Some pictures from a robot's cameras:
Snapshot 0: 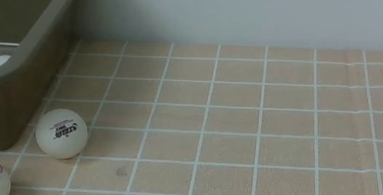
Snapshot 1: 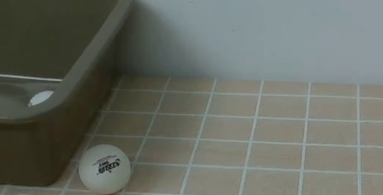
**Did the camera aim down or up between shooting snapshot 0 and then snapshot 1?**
up

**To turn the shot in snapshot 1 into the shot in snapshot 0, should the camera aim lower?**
yes

